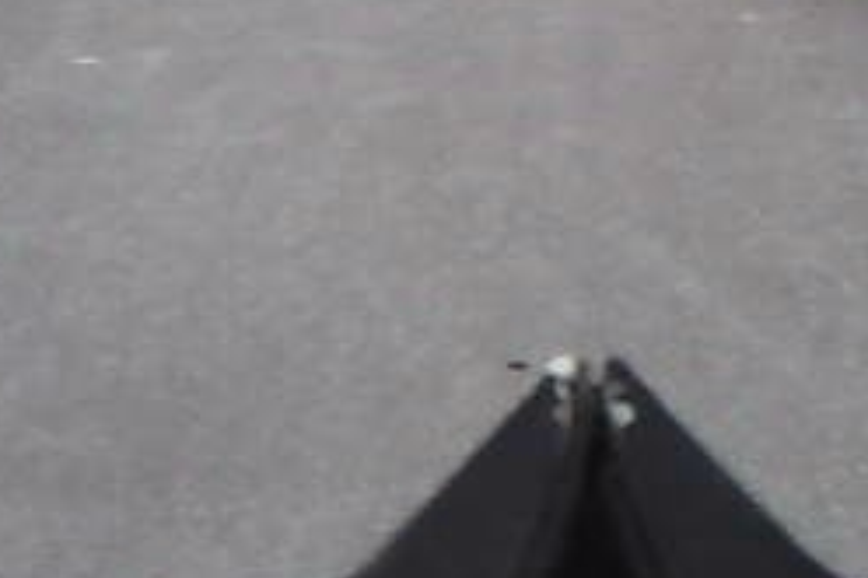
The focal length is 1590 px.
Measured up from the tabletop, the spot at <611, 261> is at 0.0 centimetres.
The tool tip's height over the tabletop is 11.9 centimetres.
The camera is 21.4 centimetres above the tabletop.
